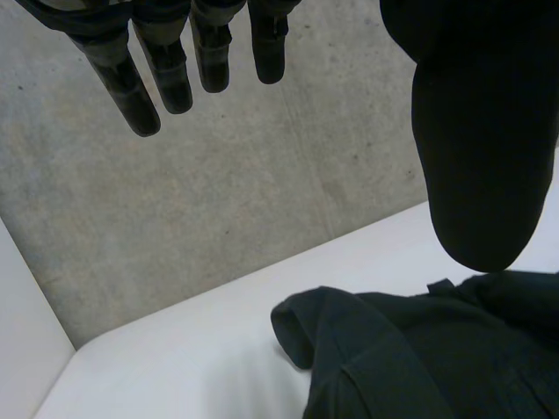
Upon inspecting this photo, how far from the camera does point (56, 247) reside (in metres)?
0.639

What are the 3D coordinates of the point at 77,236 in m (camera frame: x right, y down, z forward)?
(-0.378, 0.051, 0.643)

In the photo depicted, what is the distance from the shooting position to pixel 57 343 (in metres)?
0.620

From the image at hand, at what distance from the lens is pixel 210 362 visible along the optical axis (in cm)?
49.6

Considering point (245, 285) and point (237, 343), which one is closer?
point (237, 343)

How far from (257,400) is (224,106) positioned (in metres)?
0.499

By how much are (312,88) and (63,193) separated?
51.0 cm

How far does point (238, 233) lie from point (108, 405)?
0.358 metres

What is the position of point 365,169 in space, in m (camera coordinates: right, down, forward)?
(0.184, -0.085, 0.743)

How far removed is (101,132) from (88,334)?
0.396m

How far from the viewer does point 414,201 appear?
2.558 ft

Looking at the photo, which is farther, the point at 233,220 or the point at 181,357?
the point at 233,220

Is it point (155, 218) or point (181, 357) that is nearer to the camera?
point (181, 357)

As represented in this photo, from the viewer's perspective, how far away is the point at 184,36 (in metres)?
0.621

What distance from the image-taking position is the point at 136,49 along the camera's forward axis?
60.8 cm

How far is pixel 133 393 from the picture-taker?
48.3 cm

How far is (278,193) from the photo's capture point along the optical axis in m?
0.711

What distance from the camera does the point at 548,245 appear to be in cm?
48.7

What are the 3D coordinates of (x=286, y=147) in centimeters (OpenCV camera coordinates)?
(1.5, -12.6, 69.8)

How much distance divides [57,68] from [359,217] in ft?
2.095

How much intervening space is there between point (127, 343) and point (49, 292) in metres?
0.188
